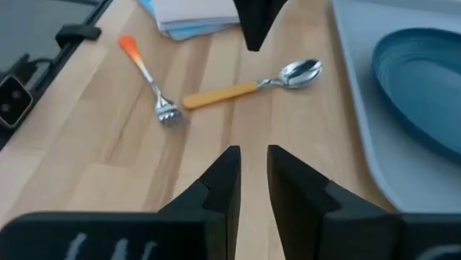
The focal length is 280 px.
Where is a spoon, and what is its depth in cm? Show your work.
Pixel: (301, 72)
Endpoints: (189, 109), (321, 67)
Apparent size = sqrt((321 - 189)^2 + (109 - 67)^2) = 139 px
Actual size: about 17.7 cm
Depth = focal length * actual size / apparent size = 280 * 17.7 / 139 = 35.7 cm
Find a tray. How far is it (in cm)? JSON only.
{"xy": [426, 184], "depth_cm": 28.3}
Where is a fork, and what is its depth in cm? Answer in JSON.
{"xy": [167, 112], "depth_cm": 31.3}
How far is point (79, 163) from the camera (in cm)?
26.8
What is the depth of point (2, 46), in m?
1.536
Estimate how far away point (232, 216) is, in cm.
6.7
